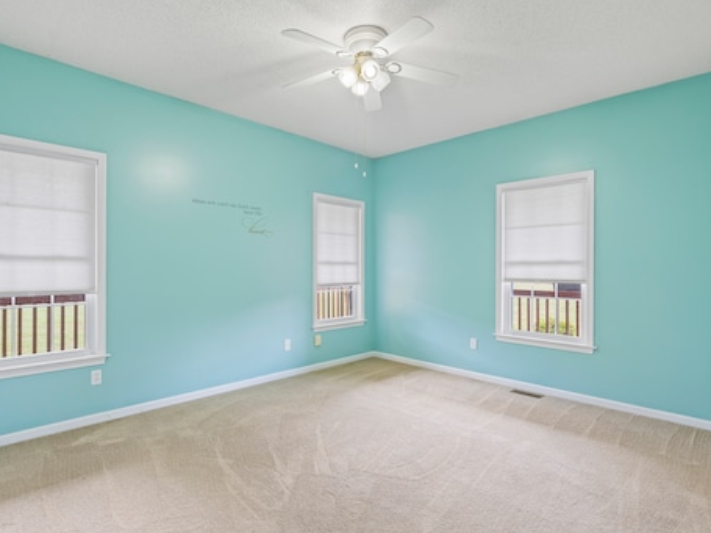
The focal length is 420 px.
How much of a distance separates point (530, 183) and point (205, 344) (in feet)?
11.7

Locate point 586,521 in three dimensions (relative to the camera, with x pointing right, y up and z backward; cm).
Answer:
(115, -126, -216)

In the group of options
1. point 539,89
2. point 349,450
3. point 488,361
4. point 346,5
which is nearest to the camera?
point 346,5

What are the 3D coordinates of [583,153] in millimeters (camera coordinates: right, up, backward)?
(2102, 1043, -3932)

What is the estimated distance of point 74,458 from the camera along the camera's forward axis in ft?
8.85

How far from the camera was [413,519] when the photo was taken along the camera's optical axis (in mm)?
2147

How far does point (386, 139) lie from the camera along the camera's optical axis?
496 centimetres

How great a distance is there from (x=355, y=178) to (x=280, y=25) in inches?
119

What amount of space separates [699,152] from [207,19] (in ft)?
12.2

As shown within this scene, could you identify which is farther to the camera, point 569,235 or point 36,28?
point 569,235

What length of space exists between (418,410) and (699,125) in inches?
126

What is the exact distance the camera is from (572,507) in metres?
2.28

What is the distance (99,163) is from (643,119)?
14.7 ft

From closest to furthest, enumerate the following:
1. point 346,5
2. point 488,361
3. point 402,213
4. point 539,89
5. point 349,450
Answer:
point 346,5 < point 349,450 < point 539,89 < point 488,361 < point 402,213

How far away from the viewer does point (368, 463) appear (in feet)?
8.96

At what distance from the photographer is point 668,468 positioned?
2729 millimetres

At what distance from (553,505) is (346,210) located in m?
3.90

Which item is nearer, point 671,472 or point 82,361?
point 671,472

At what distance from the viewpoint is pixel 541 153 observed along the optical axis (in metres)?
4.19

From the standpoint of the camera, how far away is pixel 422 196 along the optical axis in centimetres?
520

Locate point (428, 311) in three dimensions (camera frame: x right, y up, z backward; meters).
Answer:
(0.88, -0.54, -5.14)

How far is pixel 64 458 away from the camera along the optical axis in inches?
106

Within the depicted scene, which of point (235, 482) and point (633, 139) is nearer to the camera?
point (235, 482)
